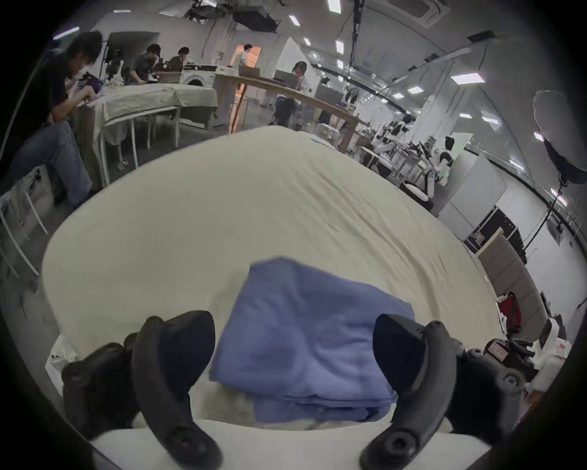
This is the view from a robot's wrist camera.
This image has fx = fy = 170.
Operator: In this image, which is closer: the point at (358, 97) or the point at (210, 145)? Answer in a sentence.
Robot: The point at (210, 145) sits closer.
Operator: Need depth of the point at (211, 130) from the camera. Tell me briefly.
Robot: About 4.6 ft.
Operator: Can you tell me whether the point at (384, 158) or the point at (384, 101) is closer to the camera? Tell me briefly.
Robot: Going with the point at (384, 158).
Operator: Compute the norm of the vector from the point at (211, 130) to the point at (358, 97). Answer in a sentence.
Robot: That's roughly 22.7 ft.
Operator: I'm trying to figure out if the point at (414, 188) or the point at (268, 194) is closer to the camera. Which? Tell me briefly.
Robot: the point at (268, 194)
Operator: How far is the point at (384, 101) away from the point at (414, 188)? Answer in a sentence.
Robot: I'd say 18.1 ft.
